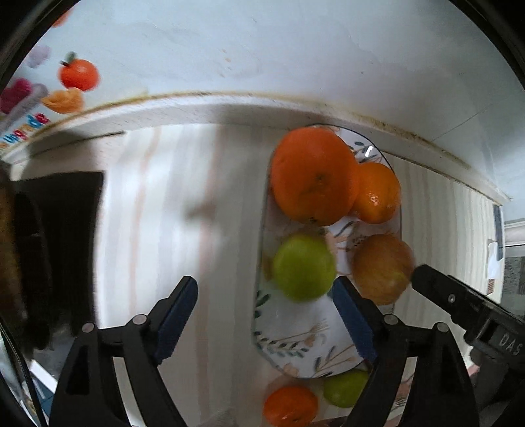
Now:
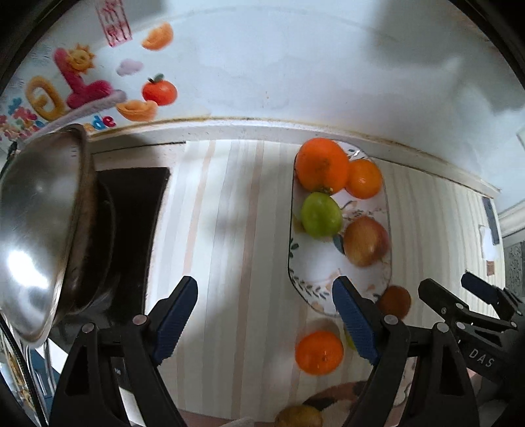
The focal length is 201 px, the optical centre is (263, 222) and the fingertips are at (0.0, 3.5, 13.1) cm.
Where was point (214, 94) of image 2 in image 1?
[148, 63]
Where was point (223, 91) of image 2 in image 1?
[160, 57]
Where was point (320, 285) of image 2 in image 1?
[297, 340]
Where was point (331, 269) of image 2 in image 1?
[314, 321]
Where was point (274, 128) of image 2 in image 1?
[242, 106]
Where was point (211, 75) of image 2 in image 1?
[137, 37]
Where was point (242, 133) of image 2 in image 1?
[195, 115]
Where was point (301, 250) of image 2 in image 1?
[273, 303]
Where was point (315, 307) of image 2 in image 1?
[288, 372]
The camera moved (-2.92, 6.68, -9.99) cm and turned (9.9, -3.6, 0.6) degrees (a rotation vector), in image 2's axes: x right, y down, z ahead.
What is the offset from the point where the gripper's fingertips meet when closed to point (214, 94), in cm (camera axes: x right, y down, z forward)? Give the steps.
Match in image 1: (148, 63)
Lens distortion: too large to triangulate
Depth by eye ≈ 24.9 cm
Right of the camera ≈ -7.3 cm
Down from the camera ≈ -19.2 cm
From the fingertips = (right, down, depth) − fingertips = (-7.3, -19.2, 24.9) − (0.0, 3.5, 13.1) = (-7.3, -22.7, 11.8) cm
If I closed now, would that point be between the fingertips? no
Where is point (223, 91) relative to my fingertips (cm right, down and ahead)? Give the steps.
Match in image 1: (160, 57)
Lens distortion: too large to triangulate
Depth by eye ≈ 24.4 cm
Right of the camera ≈ -5.9 cm
Down from the camera ≈ -19.1 cm
From the fingertips = (right, down, depth) − fingertips = (-5.9, -19.1, 24.4) − (0.0, 3.5, 13.1) = (-5.9, -22.6, 11.3) cm
If I closed now, would that point be between the fingertips? no
